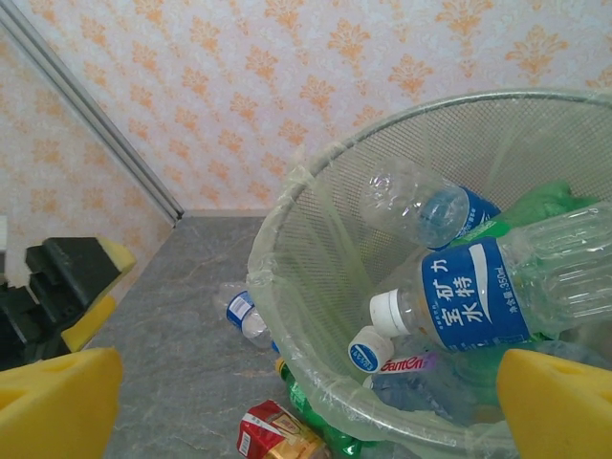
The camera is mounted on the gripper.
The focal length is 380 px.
Question: How far does the blue label seen at (474, 308) sit to either side of the jaws (centimeters)?
Answer: Right: 9.0 centimeters.

Question: Before approaching the green bottle seen at (342, 444), how far must I move horizontally and vertically to be lined up (centimeters)?
Answer: Right: 3.3 centimeters, down: 29.2 centimeters.

Question: how far do I still have to push forward to be even with the blue label seen at (474, 308)
(Unit: centimeters)
Answer: 9.6 centimeters.

Question: would 40 centimeters of forward travel leave the gripper short of the small bottle seen at (408, 203)
Return a boolean.
Answer: False

Question: What is the forward (approach-axis) distance from the jaw tips to the green bottle seen at (342, 444) (centimeters)?
Answer: 17.4 centimeters.

Question: Which way is the small bottle seen at (408, 203) from the gripper, left or right?
Answer: Right.

